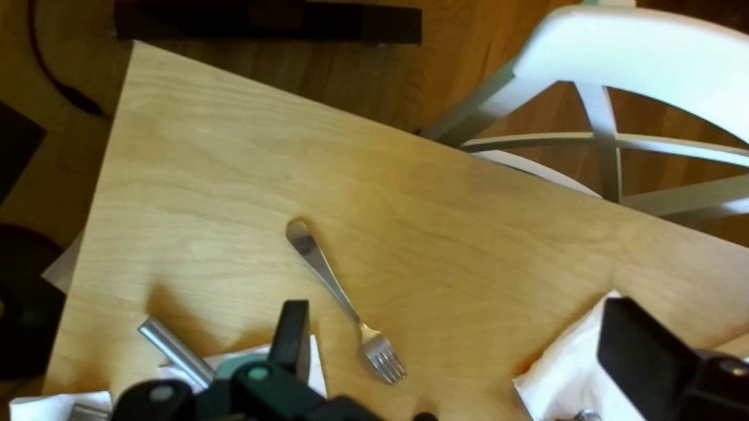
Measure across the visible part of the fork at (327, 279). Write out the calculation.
Real size ≈ 20.3 cm
Edges: (288, 223), (398, 380)
Size in pixels = √((398 - 288)² + (380 - 223)²) = 192 px
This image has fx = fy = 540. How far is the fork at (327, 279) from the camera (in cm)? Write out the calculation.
Distance = focal length · real size / size in pixels = 540 · 20.3 / 192 = 57.1 cm
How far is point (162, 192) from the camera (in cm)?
52.0
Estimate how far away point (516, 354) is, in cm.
60.7
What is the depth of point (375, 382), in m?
0.585
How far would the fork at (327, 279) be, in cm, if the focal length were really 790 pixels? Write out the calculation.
Distance = focal length · real size / size in pixels = 790 · 20.3 / 192 = 83.5 cm
